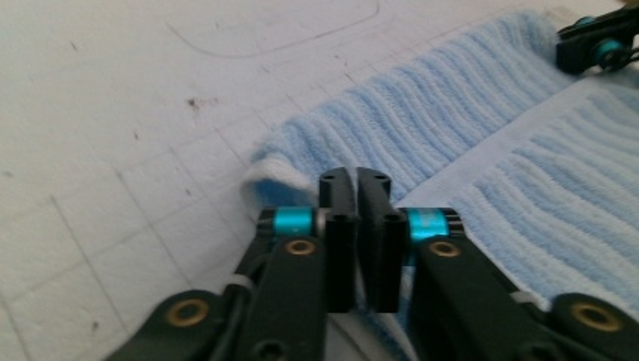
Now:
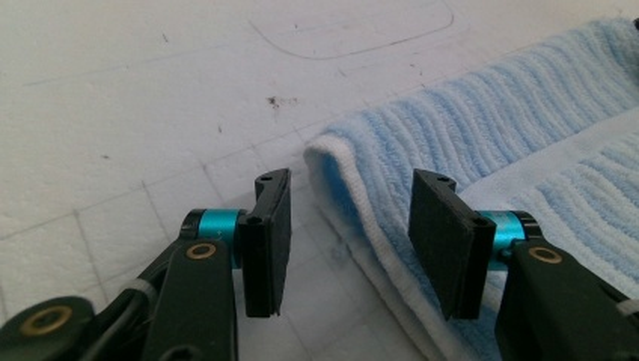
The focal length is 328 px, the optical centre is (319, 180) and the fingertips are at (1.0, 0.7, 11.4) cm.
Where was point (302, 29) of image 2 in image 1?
[223, 28]
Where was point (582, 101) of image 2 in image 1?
[510, 91]
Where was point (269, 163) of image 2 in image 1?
[188, 165]
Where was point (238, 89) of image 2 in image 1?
[155, 93]
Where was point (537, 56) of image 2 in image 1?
[465, 52]
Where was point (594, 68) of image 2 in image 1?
[519, 60]
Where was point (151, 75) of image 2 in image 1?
[59, 86]
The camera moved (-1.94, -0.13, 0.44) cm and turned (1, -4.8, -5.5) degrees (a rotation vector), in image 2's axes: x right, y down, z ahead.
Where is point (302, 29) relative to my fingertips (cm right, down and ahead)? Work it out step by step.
In image 1: (223, 28)
Lens distortion: small
With the camera's turn undone = (223, 28) rotated by (-1, 4.8, 5.5) degrees = (267, 31)
Shift in x = 267 - 302 = -35 px
Pixels from centre = 267 - 319 = -52 px
Depth = (focal length * move right - pixels from centre * move ahead) / shift = (328 * (-1.94) - (-52) * 0.44) / (-35) = (-636.32 - (-22.88)) / (-35) = -613.44 / (-35) = 17.5 cm
Right of the camera = (x - centre x) * depth / focal length = (302 - 319) * 17.5 / 328 = -0.9 cm
Down from the camera = (y - centre y) * depth / focal length = (29 - 180) * 17.5 / 328 = -8.1 cm
From the fingertips = (right, down, depth) - fingertips = (-0.9, -8.1, 17.5) - (1.0, 0.7, 11.4) = (-1.9, -8.8, 6.1) cm
Between the fingers? no
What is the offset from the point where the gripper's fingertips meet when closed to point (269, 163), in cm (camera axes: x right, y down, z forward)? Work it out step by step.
In image 1: (188, 165)
Lens distortion: small
With the camera's turn undone = (188, 165) rotated by (-1, 4.8, 5.5) degrees = (221, 160)
Shift in x = 221 - 269 = -48 px
Pixels from centre = 221 - 319 = -98 px
Depth = (focal length * move right - pixels from centre * move ahead) / shift = (328 * (-1.94) - (-98) * 0.44) / (-48) = (-636.32 - (-43.12)) / (-48) = -593.2 / (-48) = 12.4 cm
Right of the camera = (x - centre x) * depth / focal length = (269 - 319) * 12.4 / 328 = -1.9 cm
Down from the camera = (y - centre y) * depth / focal length = (163 - 180) * 12.4 / 328 = -0.6 cm
From the fingertips = (right, down, depth) - fingertips = (-1.9, -0.6, 12.4) - (1.0, 0.7, 11.4) = (-2.9, -1.3, 1.0) cm
Between the fingers? maybe
